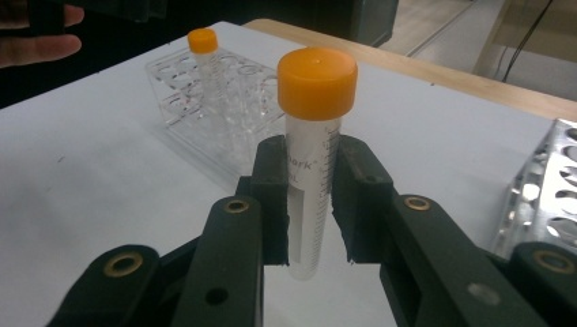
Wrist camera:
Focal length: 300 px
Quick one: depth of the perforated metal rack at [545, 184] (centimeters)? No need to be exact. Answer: ~17 cm
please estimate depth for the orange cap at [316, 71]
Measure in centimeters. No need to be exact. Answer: ~7 cm
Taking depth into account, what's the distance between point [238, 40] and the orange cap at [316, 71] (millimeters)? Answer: ~483 mm
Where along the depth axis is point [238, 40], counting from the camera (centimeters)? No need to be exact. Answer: ~50 cm
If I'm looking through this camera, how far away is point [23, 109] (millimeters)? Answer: ~365 mm
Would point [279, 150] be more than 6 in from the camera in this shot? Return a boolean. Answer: False
